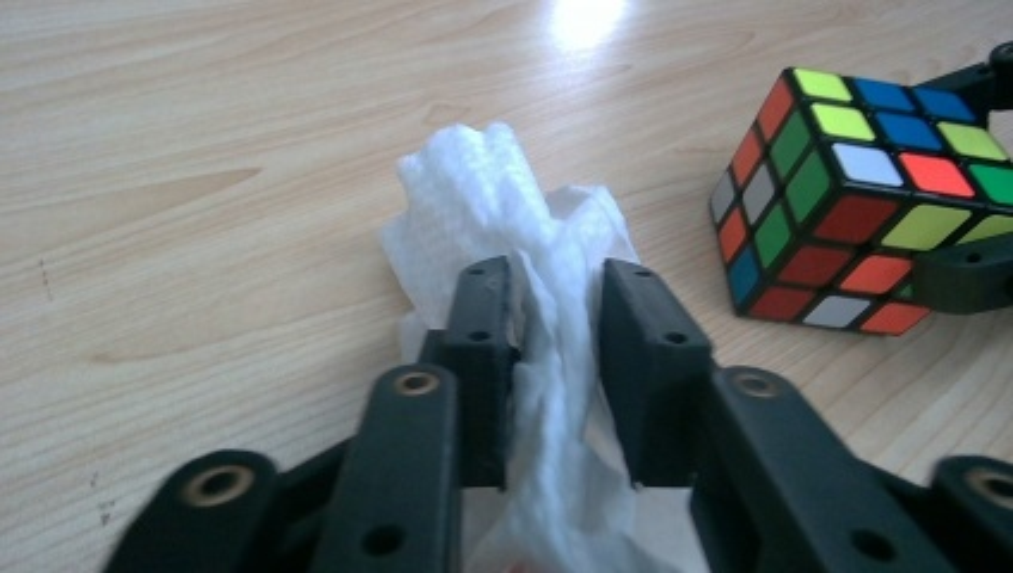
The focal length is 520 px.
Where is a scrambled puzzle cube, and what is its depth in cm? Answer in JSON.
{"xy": [866, 180], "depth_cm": 12.4}
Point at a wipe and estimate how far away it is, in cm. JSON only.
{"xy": [565, 524], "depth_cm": 7.8}
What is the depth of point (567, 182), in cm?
19.4
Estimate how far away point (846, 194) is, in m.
0.12
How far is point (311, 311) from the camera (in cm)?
14.6
